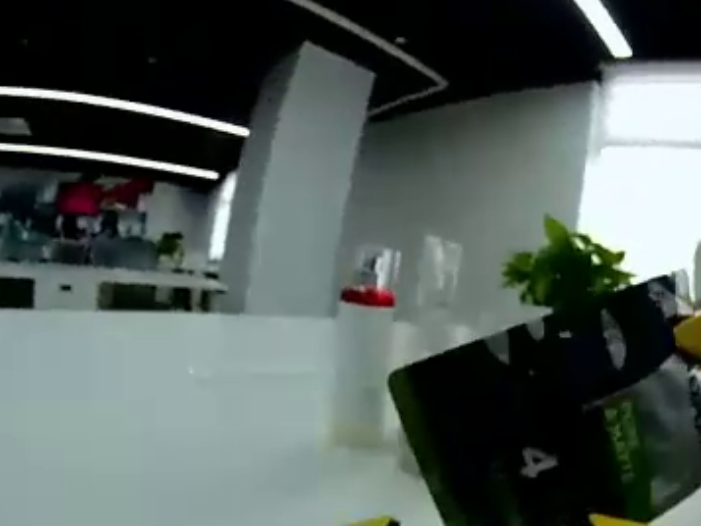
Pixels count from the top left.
Query: How far away does the spot at (x=207, y=234) sit from the point where this was shot, in cm? Roughly is fine.
Result: 538
Query: Please identify which of the spot at (x=592, y=210) and the spot at (x=309, y=256) is nearest the camera.
Result: spot at (x=592, y=210)
Query: How long would a straight line from the spot at (x=207, y=234) to the spot at (x=207, y=369) be, in cm? Roughly is fine.
Result: 519
Query: Straight-line distance, the spot at (x=311, y=53) to the spot at (x=124, y=289), in cm? Roughly is fine.
Result: 217
